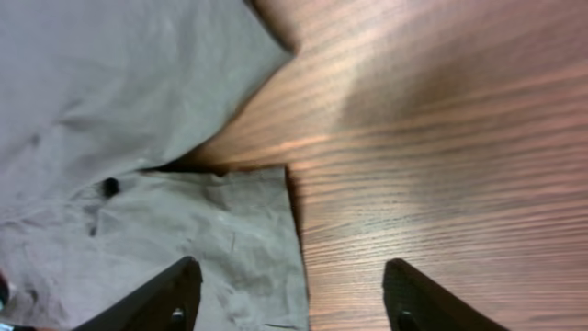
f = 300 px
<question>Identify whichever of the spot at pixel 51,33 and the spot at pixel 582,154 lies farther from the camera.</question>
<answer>spot at pixel 51,33</answer>
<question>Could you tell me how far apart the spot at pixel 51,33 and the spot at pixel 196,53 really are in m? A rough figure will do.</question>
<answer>0.15</answer>
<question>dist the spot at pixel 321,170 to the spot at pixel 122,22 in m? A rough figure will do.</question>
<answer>0.19</answer>
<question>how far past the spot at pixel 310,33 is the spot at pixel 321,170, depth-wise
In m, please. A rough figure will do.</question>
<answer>0.03</answer>
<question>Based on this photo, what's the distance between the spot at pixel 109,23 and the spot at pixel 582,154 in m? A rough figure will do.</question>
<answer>0.33</answer>
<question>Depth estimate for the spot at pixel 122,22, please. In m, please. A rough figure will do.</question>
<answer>0.23</answer>
